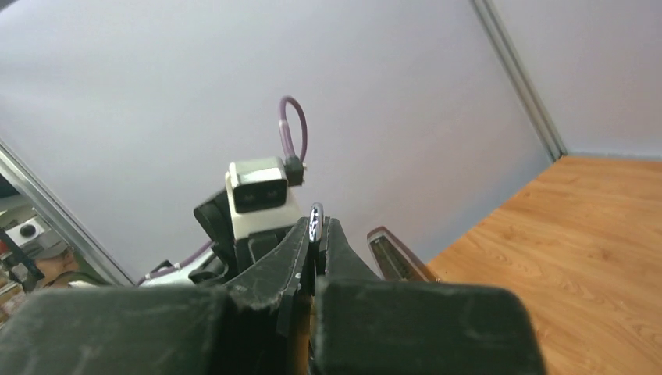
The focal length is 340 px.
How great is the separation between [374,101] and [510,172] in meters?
0.408

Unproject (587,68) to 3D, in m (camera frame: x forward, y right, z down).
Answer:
(0.667, 0.523, -0.236)

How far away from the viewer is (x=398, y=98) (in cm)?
78.6

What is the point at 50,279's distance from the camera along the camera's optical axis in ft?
2.144

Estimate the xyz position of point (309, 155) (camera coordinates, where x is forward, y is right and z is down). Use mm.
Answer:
(769, -41, -70)

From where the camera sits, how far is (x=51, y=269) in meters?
0.657

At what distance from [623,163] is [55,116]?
3.802 feet

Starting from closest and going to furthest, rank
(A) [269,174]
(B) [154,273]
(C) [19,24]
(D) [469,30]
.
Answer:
(A) [269,174] → (B) [154,273] → (C) [19,24] → (D) [469,30]

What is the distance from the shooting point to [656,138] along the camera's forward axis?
634 millimetres

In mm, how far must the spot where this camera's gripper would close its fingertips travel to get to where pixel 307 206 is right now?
637

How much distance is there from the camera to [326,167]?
0.780m

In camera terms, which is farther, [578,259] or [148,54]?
[148,54]

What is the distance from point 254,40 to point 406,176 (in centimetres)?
46.4

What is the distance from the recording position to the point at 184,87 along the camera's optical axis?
70.2 cm

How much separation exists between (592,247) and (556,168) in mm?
308

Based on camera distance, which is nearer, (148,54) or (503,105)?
(148,54)

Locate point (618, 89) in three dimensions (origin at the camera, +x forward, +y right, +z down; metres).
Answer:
(0.640, 0.562, -0.185)

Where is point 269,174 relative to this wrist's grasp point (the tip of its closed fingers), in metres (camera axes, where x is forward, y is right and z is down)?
(0.106, -0.038, -0.026)

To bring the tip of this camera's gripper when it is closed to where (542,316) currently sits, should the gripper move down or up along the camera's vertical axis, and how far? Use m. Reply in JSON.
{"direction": "down", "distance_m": 0.181}

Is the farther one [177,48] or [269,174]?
[177,48]

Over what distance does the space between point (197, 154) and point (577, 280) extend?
738 mm

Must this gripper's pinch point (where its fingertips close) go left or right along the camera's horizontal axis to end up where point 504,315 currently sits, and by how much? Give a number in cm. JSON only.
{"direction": "right", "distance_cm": 2.3}

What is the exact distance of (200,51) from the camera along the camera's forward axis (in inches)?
27.45

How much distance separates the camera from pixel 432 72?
79.2 centimetres

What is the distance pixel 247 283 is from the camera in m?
0.077

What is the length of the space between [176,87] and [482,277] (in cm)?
73.1

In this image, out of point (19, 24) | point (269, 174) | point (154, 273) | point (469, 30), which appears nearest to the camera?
point (269, 174)
